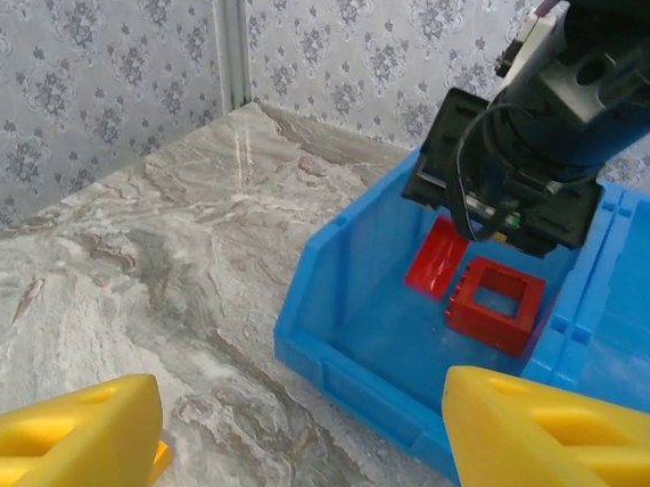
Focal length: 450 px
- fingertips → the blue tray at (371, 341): 27.5 centimeters
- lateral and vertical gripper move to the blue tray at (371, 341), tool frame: right 6.0 centimeters / down 16.6 centimeters
